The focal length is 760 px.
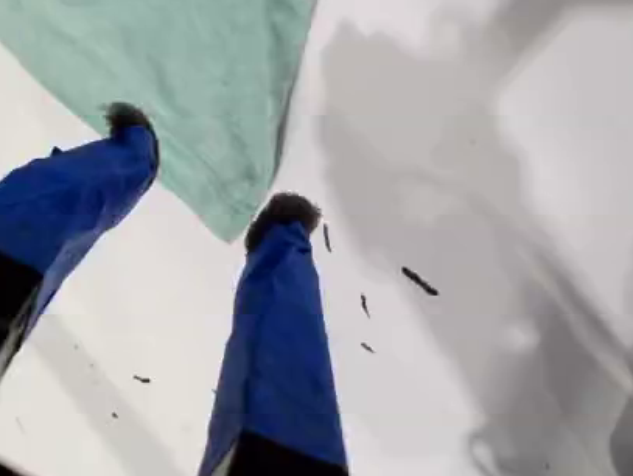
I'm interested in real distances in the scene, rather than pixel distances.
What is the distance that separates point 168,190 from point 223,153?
0.035 metres

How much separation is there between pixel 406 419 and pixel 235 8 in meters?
0.165

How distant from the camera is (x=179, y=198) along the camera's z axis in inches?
12.67

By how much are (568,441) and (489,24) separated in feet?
0.441

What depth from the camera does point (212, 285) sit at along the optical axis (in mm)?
322

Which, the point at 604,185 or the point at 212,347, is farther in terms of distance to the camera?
the point at 212,347

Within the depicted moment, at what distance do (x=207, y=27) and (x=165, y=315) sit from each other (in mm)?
127

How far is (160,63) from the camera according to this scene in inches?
12.30

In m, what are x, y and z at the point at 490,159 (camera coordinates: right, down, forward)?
(0.055, -0.025, 0.250)

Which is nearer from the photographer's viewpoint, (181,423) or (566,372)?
(566,372)

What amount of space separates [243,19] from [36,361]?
0.725 feet

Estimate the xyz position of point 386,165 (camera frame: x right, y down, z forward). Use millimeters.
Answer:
(24, -25, 269)

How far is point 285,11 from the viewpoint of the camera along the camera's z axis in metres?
0.278

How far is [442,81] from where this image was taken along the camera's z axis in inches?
9.99

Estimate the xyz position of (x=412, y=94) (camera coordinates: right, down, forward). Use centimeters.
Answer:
(3.2, -4.8, 25.9)

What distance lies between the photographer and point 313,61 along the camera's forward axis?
0.276 m

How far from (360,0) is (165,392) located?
19.4cm

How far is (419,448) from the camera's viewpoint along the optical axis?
0.281 meters

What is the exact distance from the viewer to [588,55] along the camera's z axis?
23.1 cm

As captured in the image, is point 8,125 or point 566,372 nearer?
point 566,372

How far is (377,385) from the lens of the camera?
0.286 metres
